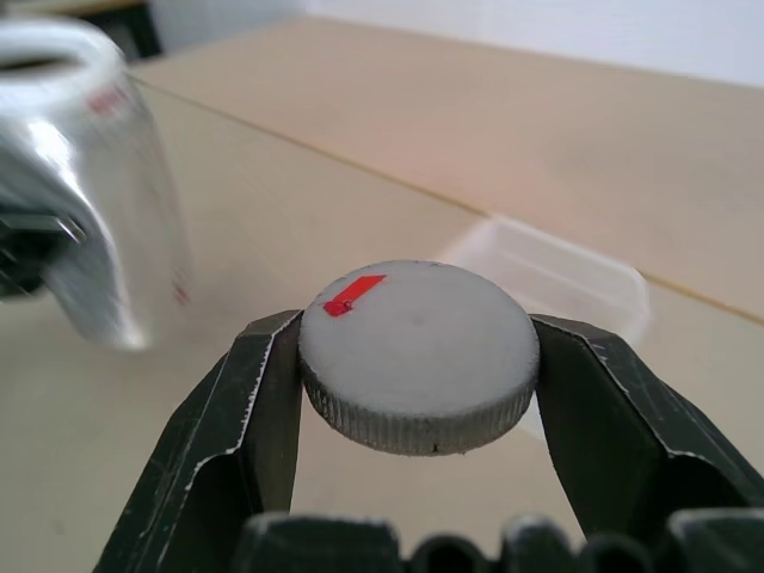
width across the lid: 0.045 m
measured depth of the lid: 0.089 m
